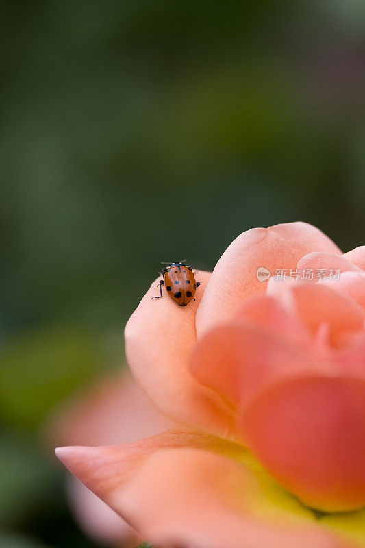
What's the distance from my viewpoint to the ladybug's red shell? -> 0.141 m
